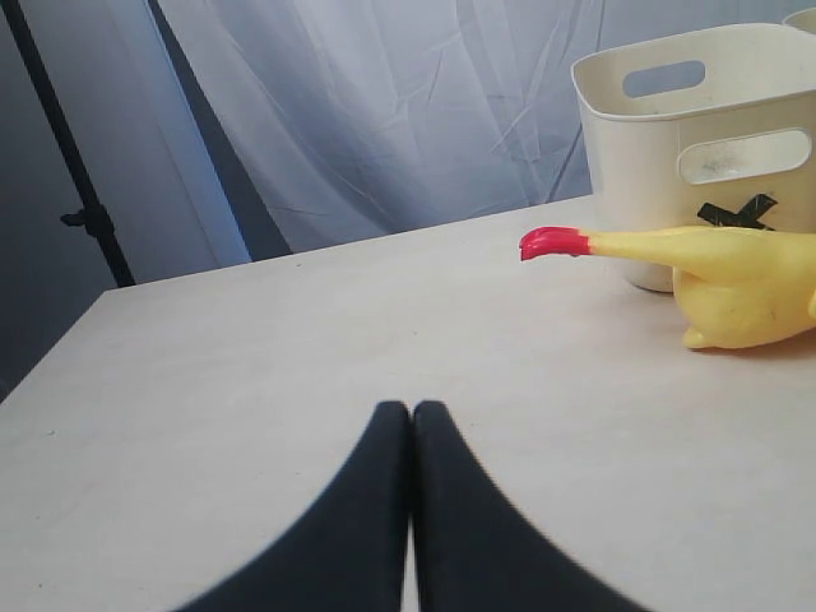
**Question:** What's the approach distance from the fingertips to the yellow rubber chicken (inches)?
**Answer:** Around 10.0 in

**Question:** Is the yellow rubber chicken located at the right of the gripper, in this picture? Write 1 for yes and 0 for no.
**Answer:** 1

